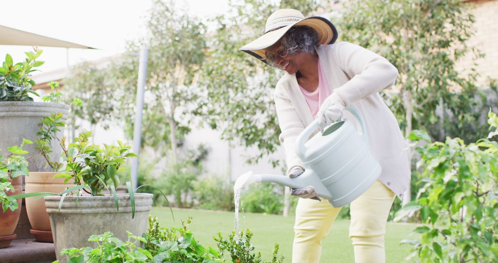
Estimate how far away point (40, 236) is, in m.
2.211
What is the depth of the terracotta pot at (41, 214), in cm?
213.7
